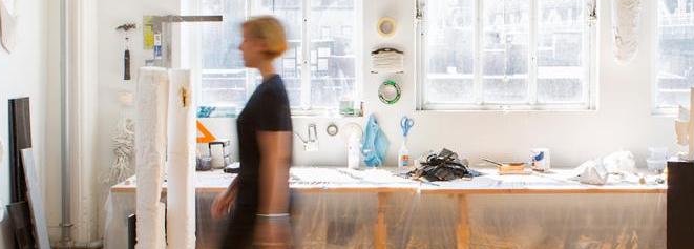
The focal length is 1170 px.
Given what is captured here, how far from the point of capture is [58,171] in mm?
6896

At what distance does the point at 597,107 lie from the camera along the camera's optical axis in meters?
6.71

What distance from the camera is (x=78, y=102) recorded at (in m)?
6.85

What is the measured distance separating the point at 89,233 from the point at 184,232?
5.44ft

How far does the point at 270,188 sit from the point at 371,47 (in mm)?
2371

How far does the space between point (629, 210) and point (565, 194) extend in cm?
34

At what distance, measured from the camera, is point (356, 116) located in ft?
22.6

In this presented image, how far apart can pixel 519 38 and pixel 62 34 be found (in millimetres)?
2620

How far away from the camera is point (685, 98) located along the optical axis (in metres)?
6.74

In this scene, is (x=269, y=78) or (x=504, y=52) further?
(x=504, y=52)

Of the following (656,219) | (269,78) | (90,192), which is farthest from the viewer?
(90,192)

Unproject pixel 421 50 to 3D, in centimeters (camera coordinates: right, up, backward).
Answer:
(44, 43, -690)

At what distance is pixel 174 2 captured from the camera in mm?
6929

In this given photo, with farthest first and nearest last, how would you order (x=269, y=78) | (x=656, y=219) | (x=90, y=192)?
(x=90, y=192) > (x=656, y=219) > (x=269, y=78)

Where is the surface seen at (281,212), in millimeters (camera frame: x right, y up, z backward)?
(-253, -347, -4642)

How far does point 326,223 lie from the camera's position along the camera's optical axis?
6.12m

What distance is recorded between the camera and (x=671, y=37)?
6.78 m

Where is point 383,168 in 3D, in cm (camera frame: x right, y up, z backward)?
(21, -25, -677)

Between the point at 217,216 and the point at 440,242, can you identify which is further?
the point at 440,242

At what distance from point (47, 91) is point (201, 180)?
1.18m

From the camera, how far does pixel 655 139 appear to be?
6684mm

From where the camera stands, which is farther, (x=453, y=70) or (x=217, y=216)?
(x=453, y=70)

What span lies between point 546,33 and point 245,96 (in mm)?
1833
